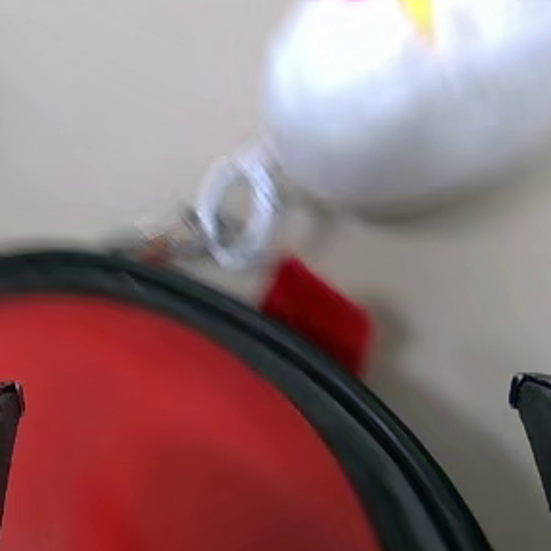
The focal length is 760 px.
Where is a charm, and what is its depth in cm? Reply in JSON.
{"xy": [425, 54], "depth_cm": 13.7}
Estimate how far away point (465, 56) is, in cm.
13.6
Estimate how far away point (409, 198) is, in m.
0.16
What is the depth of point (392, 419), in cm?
11.9
